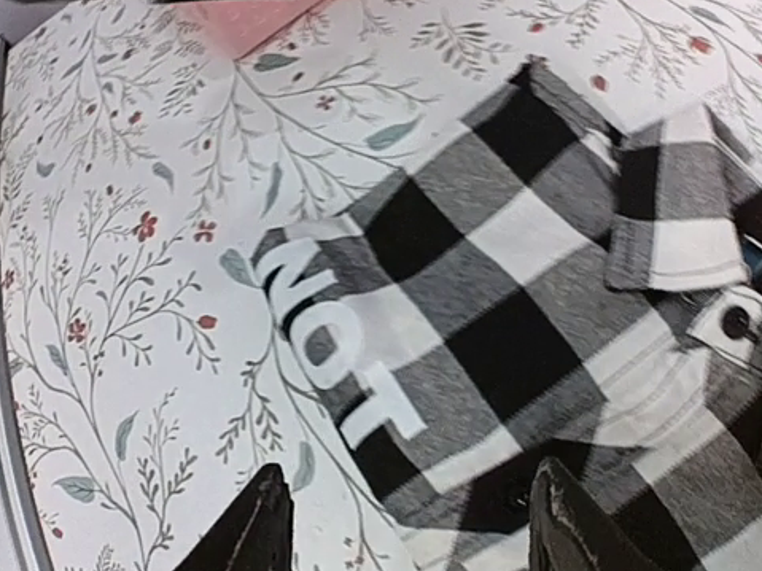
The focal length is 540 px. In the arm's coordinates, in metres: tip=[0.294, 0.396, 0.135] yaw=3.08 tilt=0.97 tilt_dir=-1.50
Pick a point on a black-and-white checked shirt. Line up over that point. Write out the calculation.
Black-and-white checked shirt: pixel (587, 295)
Where the gripper would land: (461, 486)
Offset right in the picture ≈ 0.050 m
Offset up in the picture ≈ 0.064 m
Picture right, in the arm's axes = (cos(yaw), sin(yaw)) = (cos(3.08), sin(3.08)) = (-0.998, 0.062)
Picture up, in the arm's axes = (-sin(yaw), cos(yaw)) = (-0.062, -0.998)
Move = offset right · picture right + offset up · picture up = 0.050 · (-0.998, 0.062) + 0.064 · (-0.062, -0.998) = (-0.054, -0.061) m
Target = tip + move = (0.294, 0.396) + (-0.054, -0.061) = (0.240, 0.335) m
Distance to move = √((-0.054)² + (-0.061)²) = 0.081 m
Lined up already (within 0.02 m)? 0.081 ≥ 0.02, so no
